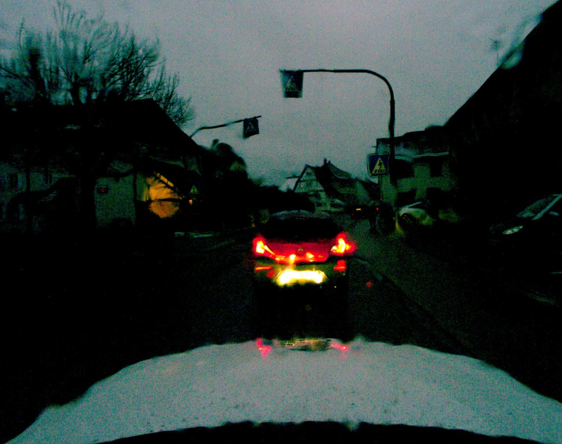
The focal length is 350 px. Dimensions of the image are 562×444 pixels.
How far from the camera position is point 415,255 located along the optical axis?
9.77 m

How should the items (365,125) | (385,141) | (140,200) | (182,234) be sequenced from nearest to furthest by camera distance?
(365,125)
(182,234)
(140,200)
(385,141)

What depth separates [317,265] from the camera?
5587mm

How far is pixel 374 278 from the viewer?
7.37 m

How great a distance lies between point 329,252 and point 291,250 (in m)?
0.60

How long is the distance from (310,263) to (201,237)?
14211mm

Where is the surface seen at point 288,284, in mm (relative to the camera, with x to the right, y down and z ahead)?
(130, 968, 5591)

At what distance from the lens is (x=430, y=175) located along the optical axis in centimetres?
3477

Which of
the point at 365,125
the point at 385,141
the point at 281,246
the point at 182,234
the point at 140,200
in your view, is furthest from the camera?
the point at 385,141

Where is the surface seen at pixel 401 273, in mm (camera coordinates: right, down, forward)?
(2588, 1075, 7460)

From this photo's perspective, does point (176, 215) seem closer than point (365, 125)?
No

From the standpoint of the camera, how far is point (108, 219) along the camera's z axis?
2506 centimetres

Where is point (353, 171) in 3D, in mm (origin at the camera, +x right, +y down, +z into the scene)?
(2608, -1778, 12377)

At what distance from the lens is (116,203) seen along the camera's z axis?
25.0 metres

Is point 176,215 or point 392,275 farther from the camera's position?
point 176,215

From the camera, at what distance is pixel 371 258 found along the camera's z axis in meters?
10.00

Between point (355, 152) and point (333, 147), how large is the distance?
2.72 ft

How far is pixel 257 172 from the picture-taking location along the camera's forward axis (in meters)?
31.2

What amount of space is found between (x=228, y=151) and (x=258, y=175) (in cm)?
2783

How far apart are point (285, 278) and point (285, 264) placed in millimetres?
214

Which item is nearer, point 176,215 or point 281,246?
point 281,246

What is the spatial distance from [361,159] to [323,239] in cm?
730

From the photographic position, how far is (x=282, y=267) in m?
5.64
